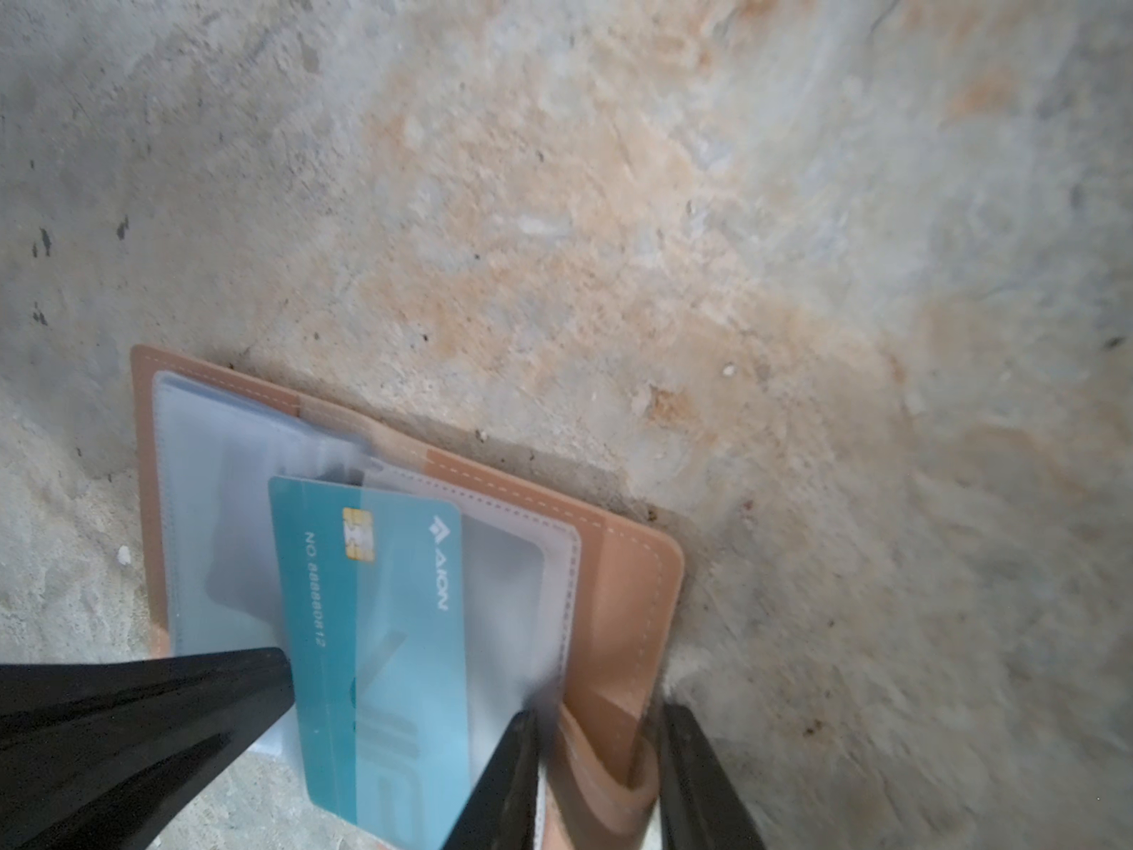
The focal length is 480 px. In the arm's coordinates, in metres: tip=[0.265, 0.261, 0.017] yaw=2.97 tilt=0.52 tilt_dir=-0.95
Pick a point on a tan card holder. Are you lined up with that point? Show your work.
Tan card holder: pixel (605, 776)
Where the gripper would land: (609, 720)
Gap right in the image ≈ 0.000 m
Gap up in the image ≈ -0.008 m
Image right, in the arm's axes = (cos(yaw), sin(yaw)) = (cos(2.97), sin(2.97)) = (-0.985, 0.171)
Image up, in the arm's axes = (-sin(yaw), cos(yaw)) = (-0.171, -0.985)
Move = gap right × image right + gap up × image up = 0.000 × (-0.985, 0.171) + (-0.008) × (-0.171, -0.985) = (0.001, 0.008) m
Target = tip + move = (0.265, 0.261) + (0.001, 0.008) = (0.266, 0.269) m
Length of the move = √(0.001² + 0.008²) = 0.008 m
Lined up (within 0.02 m)? 0.008 < 0.02, so yes
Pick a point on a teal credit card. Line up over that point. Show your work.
Teal credit card: pixel (367, 546)
Where the gripper would land: (609, 720)
Gap right in the image ≈ -0.060 m
Gap up in the image ≈ 0.028 m
Image right, in the arm's axes = (cos(yaw), sin(yaw)) = (cos(2.97), sin(2.97)) = (-0.985, 0.171)
Image up, in the arm's axes = (-sin(yaw), cos(yaw)) = (-0.171, -0.985)
Move = gap right × image right + gap up × image up = -0.060 × (-0.985, 0.171) + 0.028 × (-0.171, -0.985) = (0.054, -0.038) m
Target = tip + move = (0.265, 0.261) + (0.054, -0.038) = (0.319, 0.223) m
Length of the move = √(0.054² + (-0.038)²) = 0.066 m
Lined up before moving (within 0.02 m)? 0.066 ≥ 0.02, so no
